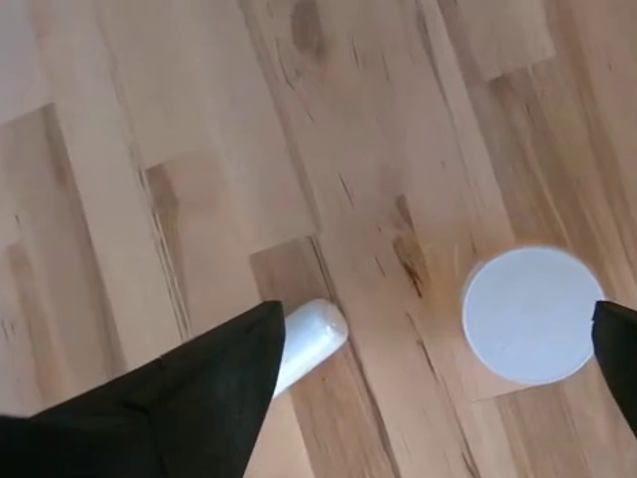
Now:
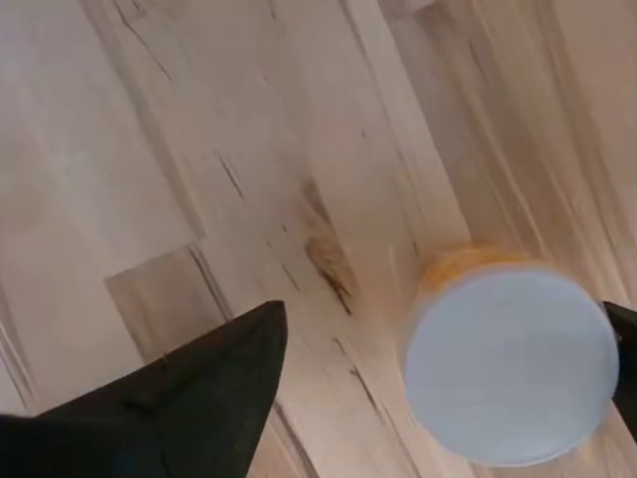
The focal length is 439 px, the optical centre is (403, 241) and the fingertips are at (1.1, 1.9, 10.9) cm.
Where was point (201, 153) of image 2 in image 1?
[326, 172]
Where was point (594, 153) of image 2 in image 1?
[618, 189]
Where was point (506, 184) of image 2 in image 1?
[547, 208]
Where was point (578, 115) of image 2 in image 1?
[606, 161]
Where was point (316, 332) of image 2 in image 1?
[392, 308]
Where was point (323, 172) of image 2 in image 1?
[411, 189]
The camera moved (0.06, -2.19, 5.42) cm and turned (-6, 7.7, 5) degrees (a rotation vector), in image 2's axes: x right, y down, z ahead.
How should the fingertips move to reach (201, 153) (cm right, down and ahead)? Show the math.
In image 1: (326, 172)
Lens distortion: small
Without the rotation = (326, 172) rotated by (6, -7.7, -5) degrees = (253, 131)
Shift in x = 253 - 201 = 52 px
Pixels from centre = 253 - 403 = -150 px
Depth = (focal length * move right - pixels from centre * move ahead) / shift = (439 * 0.06 - (-150) * 5.42) / 52 = (26.34 - (-813)) / 52 = 839.34 / 52 = 16.1 cm
Right of the camera = (x - centre x) * depth / focal length = (201 - 403) * 16.1 / 439 = -7.4 cm
Down from the camera = (y - centre y) * depth / focal length = (153 - 241) * 16.1 / 439 = -3.2 cm
From the fingertips = (right, down, depth) - fingertips = (-7.4, -3.2, 16.1) - (1.1, 1.9, 10.9) = (-8.5, -5.1, 5.2) cm
Would closing now pinch that exact spot? no
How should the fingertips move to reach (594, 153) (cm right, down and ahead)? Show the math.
In image 1: (618, 189)
Lens distortion: small
Without the rotation = (618, 189) rotated by (6, -7.7, -5) degrees = (545, 130)
Shift in x = 545 - 594 = -49 px
Pixels from centre = 545 - 403 = 142 px
Depth = (focal length * move right - pixels from centre * move ahead) / shift = (439 * 0.06 - 142 * 5.42) / (-49) = (26.34 - 769.64) / (-49) = -743.3 / (-49) = 15.2 cm
Right of the camera = (x - centre x) * depth / focal length = (594 - 403) * 15.2 / 439 = 6.6 cm
Down from the camera = (y - centre y) * depth / focal length = (153 - 241) * 15.2 / 439 = -3.0 cm
From the fingertips = (right, down, depth) - fingertips = (6.6, -3.0, 15.2) - (1.1, 1.9, 10.9) = (5.5, -4.9, 4.3) cm
Would closing now pinch that exact spot? no
